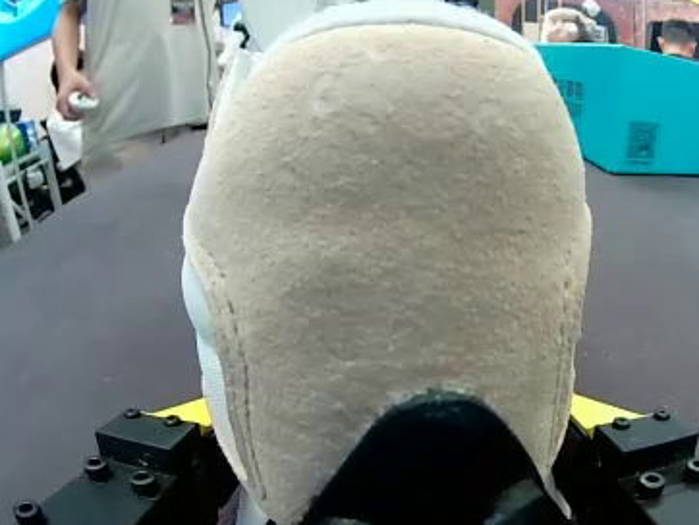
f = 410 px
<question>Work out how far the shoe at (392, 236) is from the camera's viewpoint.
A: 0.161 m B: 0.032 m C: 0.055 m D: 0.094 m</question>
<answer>C</answer>
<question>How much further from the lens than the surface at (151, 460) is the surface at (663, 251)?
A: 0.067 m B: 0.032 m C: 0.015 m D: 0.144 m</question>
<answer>D</answer>
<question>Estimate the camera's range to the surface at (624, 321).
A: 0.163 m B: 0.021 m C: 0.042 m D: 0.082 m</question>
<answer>A</answer>
